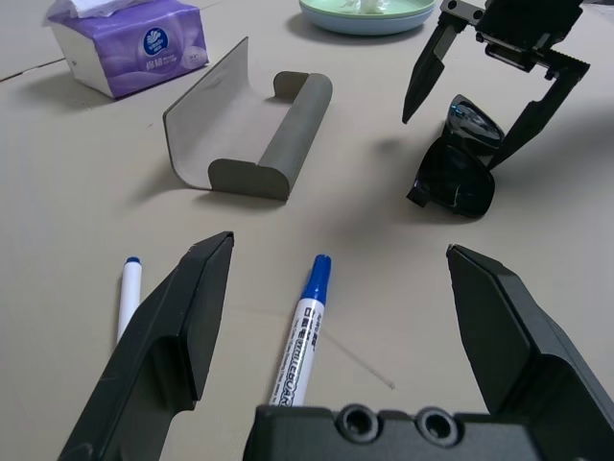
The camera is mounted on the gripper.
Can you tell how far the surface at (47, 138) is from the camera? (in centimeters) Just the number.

33.1

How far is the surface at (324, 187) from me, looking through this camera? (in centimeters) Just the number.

27.9

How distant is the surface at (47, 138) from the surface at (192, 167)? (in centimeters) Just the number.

15.3

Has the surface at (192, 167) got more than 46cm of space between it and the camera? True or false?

False.

